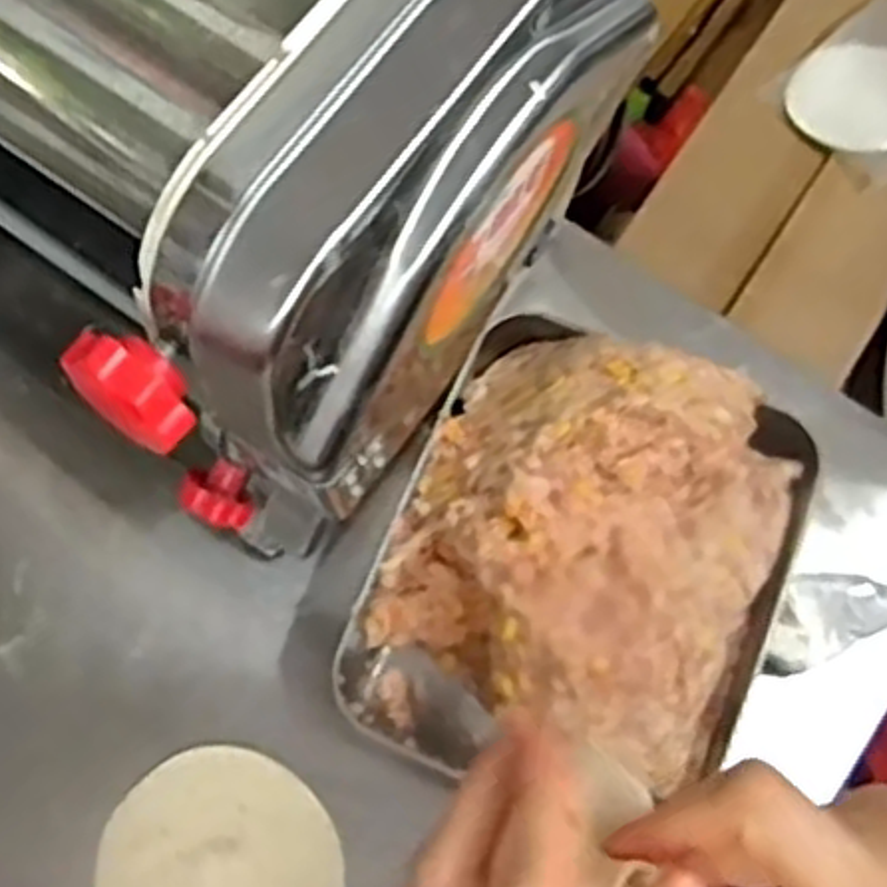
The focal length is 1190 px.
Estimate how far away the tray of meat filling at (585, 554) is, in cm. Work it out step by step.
Opposite edges: (607, 335), (462, 767)
Physical size ~ 23.7 cm
Size in pixels = sqrt((607 - 462)**2 + (767 - 335)**2) = 456 px
Distance from the camera = focal length * physical size / size in pixels = 1190 * 23.7 / 456 = 61.8 cm
